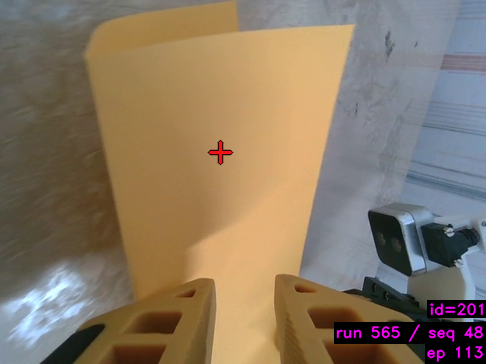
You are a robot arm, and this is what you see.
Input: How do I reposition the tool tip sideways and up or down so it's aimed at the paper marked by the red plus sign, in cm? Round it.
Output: Pointing the fingers straight at the paper marked by the red plus sign calls for a shift of 1 centimeter left and 3 centimeters up.
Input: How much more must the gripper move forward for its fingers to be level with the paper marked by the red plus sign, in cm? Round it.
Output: The paper marked by the red plus sign lies ahead of the gripper tips, along the gripper axis, by 5 centimeters.
